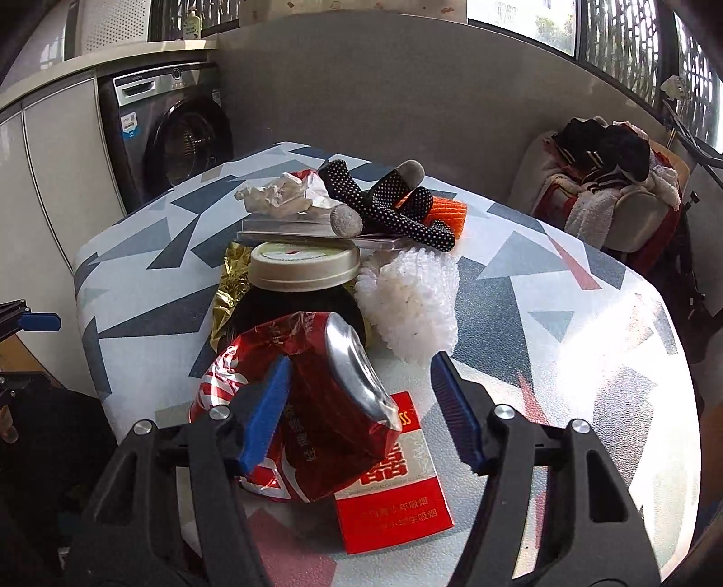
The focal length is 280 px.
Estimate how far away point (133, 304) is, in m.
0.23
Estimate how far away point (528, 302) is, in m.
0.25
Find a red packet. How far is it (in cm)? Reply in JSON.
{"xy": [397, 504], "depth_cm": 10.7}
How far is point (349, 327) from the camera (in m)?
0.12
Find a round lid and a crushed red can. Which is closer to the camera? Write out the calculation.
Round lid: pixel (277, 267), depth: about 17.7 cm
Crushed red can: pixel (340, 425), depth: about 11.4 cm
Depths: 11.4 < 17.7
Closer: crushed red can
